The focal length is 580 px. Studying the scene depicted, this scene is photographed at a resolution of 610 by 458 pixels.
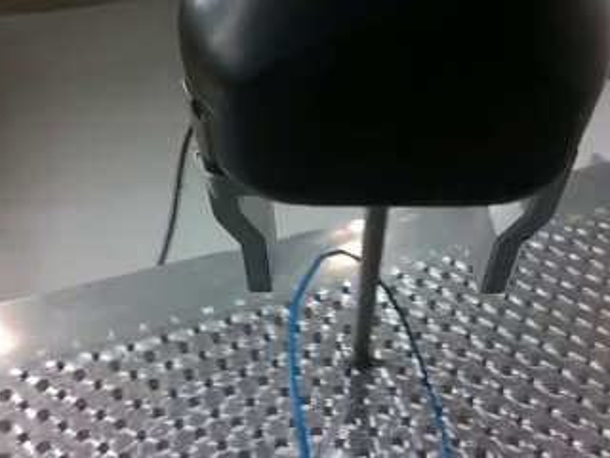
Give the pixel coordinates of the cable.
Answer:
[294, 373]

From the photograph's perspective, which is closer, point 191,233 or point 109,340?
point 109,340

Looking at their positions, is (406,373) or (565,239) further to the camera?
(565,239)

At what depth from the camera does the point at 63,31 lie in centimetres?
209.6

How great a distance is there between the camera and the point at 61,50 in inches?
78.86

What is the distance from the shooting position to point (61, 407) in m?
0.33

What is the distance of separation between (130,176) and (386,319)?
51.14 inches

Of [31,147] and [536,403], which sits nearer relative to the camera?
[536,403]

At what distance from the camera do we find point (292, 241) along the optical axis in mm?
419

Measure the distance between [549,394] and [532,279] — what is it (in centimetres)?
8.7

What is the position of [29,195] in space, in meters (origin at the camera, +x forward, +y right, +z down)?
(1.502, -0.690, -0.083)

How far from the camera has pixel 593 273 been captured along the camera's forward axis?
0.39m

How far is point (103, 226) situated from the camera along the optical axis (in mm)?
1422

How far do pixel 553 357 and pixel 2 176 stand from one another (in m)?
1.54

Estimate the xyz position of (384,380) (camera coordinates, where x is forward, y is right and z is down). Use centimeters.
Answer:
(33.7, 4.7, 8.9)

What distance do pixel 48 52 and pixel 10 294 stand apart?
1.04 m

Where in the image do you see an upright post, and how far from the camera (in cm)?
(365, 294), 30.1 cm

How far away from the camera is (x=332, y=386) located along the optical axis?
1.101ft

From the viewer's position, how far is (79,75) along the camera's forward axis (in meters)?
1.89
